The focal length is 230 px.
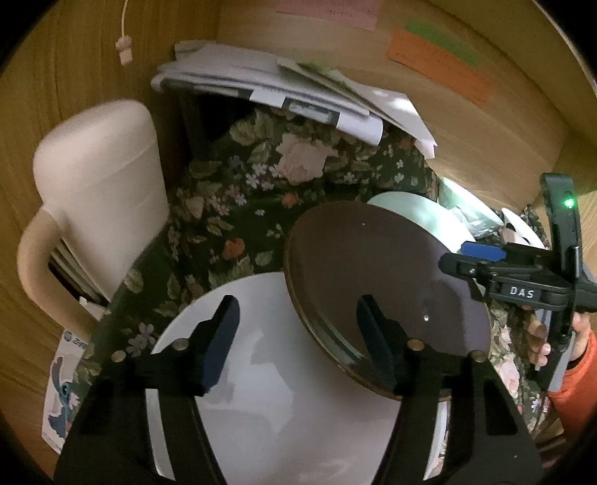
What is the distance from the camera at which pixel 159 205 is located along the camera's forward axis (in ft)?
0.392

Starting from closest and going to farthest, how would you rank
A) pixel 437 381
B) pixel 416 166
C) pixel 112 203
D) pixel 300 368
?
pixel 437 381, pixel 112 203, pixel 300 368, pixel 416 166

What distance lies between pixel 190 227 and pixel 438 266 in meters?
0.226

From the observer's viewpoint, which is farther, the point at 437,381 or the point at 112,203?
the point at 112,203

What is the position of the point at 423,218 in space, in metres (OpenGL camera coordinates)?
(0.180, 0.031, -0.292)

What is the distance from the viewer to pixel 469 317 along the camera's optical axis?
0.153 meters

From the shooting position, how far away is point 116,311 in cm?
8.8

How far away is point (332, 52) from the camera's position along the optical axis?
0.815ft

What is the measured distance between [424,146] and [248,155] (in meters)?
0.245

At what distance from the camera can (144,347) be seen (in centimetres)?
10.8

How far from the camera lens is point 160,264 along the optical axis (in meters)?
0.121

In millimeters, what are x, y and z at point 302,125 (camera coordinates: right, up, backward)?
(4, 109, -199)

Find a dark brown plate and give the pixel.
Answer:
(373, 269)

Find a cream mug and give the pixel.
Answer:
[101, 194]

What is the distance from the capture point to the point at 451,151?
0.335 metres

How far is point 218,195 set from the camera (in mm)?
226

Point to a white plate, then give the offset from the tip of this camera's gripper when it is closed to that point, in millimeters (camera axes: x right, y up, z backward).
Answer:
[280,410], offset (-11, -71, 17)

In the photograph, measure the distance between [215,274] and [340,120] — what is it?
0.162 m

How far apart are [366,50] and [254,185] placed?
26.7cm

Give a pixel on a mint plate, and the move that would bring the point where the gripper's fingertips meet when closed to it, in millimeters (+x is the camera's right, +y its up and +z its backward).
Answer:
(421, 212), offset (179, 75, -164)

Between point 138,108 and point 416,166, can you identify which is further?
point 416,166
